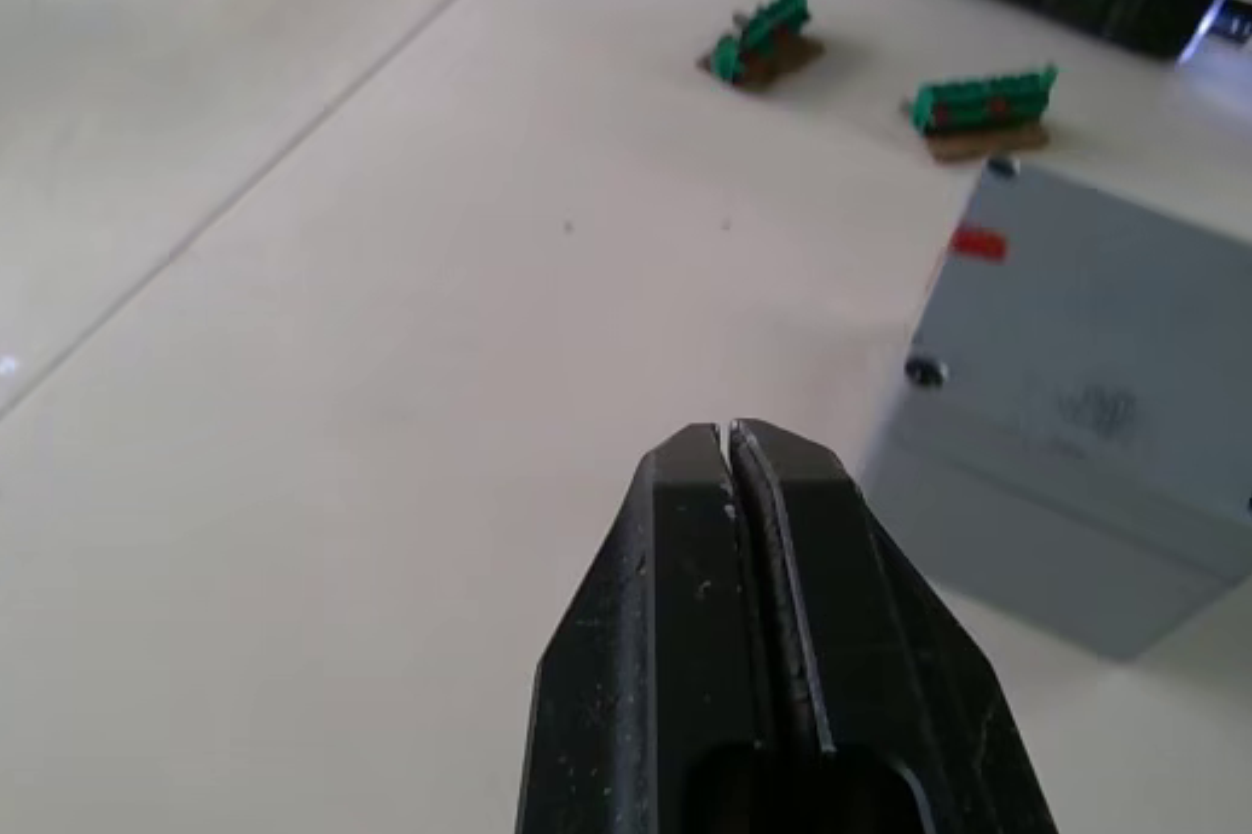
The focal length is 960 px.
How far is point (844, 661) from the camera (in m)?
0.062
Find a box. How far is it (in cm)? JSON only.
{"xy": [1086, 460], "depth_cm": 16.8}
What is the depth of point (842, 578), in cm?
6.7
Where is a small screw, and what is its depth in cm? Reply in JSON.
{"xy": [926, 371], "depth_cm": 18.0}
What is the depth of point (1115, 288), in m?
0.197
